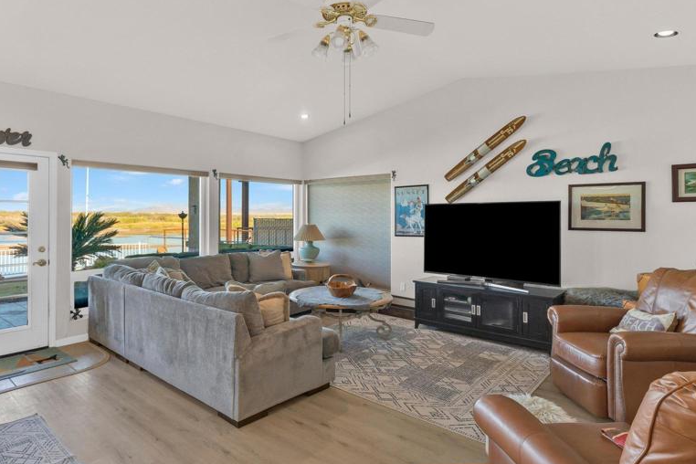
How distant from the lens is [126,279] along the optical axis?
3.89 m

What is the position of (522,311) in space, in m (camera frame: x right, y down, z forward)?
(1.77, 0.82, 4.68)

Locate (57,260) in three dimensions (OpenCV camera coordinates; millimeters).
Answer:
(-3044, 300, 4225)

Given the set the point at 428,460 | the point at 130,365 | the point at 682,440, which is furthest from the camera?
the point at 130,365

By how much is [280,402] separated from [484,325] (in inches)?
106

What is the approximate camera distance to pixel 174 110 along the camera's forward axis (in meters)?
5.14

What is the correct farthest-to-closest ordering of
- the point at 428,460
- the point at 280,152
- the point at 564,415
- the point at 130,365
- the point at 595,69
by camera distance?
the point at 280,152, the point at 595,69, the point at 130,365, the point at 564,415, the point at 428,460

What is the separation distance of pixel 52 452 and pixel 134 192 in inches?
141

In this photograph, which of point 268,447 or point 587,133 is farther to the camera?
point 587,133

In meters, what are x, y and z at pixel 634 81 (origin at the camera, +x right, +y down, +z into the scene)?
(2.76, -1.47, 4.52)

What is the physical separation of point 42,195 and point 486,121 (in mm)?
4995

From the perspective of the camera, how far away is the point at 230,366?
274 cm

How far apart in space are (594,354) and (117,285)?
3.94 m

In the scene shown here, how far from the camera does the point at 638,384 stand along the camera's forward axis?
9.46 ft

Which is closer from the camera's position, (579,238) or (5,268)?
(5,268)

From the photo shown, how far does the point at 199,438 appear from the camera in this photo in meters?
2.61

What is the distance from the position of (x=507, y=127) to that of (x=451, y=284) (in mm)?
1909

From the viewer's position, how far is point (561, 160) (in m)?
4.92

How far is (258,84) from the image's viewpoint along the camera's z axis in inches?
191

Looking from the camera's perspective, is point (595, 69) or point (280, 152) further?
point (280, 152)

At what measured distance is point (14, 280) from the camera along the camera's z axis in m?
3.96

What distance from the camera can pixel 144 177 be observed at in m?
5.33

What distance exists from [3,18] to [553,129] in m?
5.16
